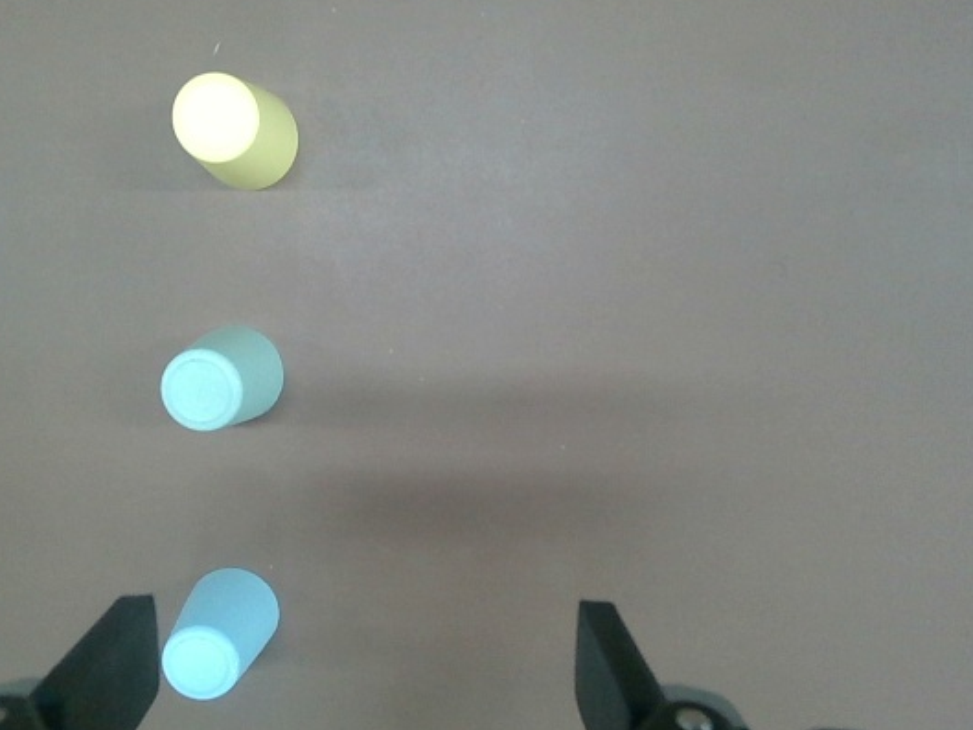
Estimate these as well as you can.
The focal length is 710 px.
Relative to the mint cup @ (223, 381), is a rightward gripper move in the camera view a move toward or away from it? away from
If the mint cup @ (223, 381) had to be moved to sit on the centre marker, should it go left or right? right
Which half of the picture would contain the yellow cup @ (230, 124), left or right, after a flip that keeps the top and bottom edges where they are? right
If the camera had to dodge the yellow cup @ (230, 124), which way should it dodge, right or left? right
